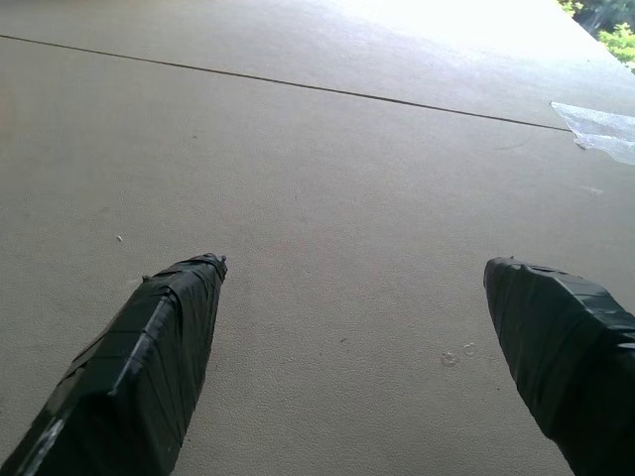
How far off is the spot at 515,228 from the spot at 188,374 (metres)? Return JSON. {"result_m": 0.175}
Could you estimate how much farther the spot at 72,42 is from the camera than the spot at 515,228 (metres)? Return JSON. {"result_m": 0.048}
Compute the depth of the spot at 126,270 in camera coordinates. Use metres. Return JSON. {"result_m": 0.136}
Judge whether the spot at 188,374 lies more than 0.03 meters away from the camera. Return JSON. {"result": true}
